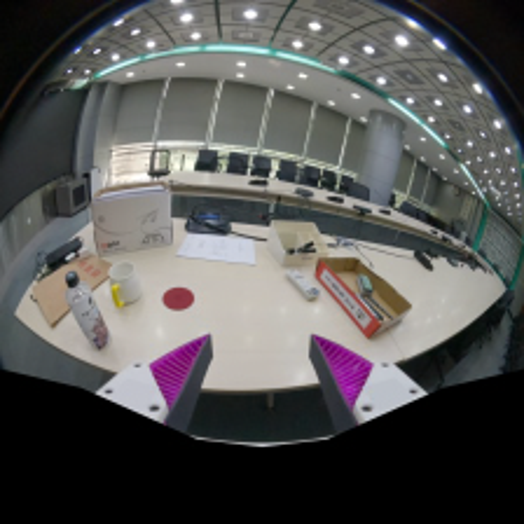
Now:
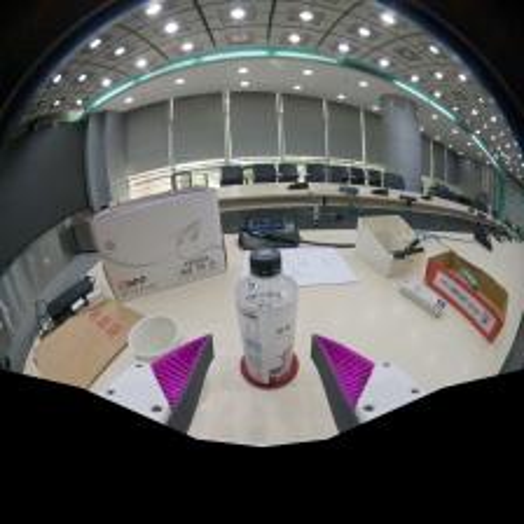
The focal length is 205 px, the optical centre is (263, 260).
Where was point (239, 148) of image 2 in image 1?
[221, 134]
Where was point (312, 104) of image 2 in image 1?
[302, 104]
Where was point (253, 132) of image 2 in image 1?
[237, 121]
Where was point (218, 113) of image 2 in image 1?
[209, 98]
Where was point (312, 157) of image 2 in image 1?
[288, 154]
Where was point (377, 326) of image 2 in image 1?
[253, 292]
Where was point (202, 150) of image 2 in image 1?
[185, 131]
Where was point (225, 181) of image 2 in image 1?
[200, 164]
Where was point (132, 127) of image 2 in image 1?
[126, 99]
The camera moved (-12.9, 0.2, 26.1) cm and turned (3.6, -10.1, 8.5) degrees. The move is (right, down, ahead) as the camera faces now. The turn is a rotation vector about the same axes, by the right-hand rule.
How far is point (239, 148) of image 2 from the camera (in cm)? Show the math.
Same point in image 1: (221, 134)
Lens distortion: too large to triangulate
Depth: about 451.2 cm
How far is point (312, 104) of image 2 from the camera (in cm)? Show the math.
Same point in image 1: (302, 104)
Lens distortion: too large to triangulate
Depth: about 426.4 cm
